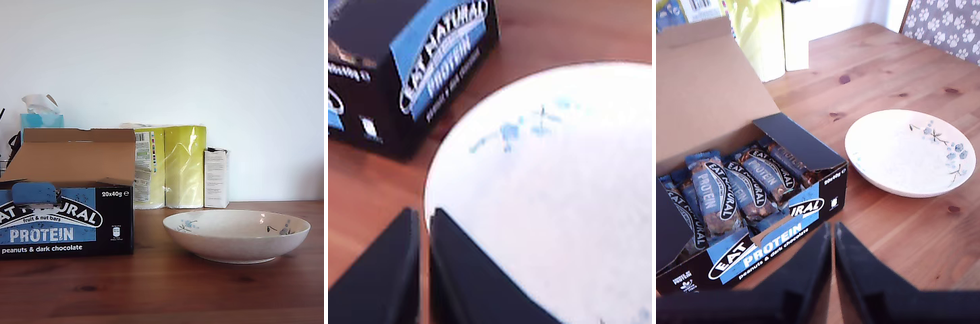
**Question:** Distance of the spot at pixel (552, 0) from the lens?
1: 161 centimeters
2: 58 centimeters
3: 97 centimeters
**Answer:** 2

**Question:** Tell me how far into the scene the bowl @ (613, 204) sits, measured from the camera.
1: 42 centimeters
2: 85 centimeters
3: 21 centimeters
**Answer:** 1

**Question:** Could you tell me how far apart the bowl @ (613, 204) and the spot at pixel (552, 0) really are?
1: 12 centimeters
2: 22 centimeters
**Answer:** 2

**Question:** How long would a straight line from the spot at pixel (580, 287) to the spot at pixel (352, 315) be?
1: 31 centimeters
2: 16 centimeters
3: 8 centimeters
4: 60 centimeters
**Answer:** 1

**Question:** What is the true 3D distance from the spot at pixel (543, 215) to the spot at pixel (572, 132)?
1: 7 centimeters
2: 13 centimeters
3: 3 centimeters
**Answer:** 1

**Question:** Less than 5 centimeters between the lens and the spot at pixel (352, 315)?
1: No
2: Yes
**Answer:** 1

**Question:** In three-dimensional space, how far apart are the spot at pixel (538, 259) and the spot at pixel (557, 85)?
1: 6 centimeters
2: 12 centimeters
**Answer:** 2

